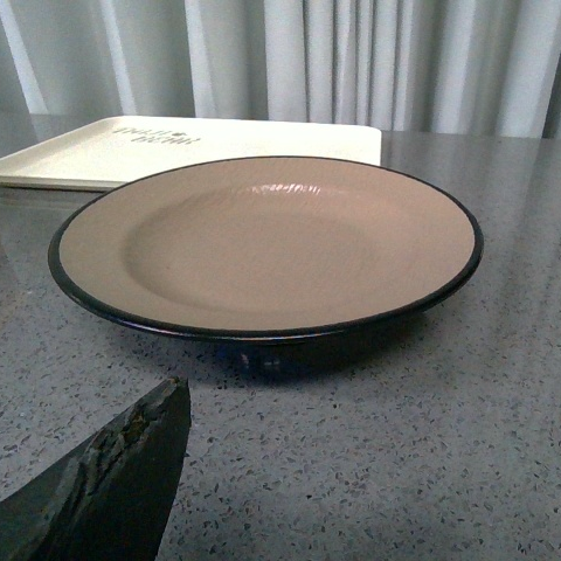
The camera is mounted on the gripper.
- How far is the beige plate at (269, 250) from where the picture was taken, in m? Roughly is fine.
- I'd estimate 0.29 m.
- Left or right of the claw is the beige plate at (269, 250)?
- Looks like left.
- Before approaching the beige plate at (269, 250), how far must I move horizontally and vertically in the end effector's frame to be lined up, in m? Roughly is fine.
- You'd move 0.05 m to the left and 0.06 m down.
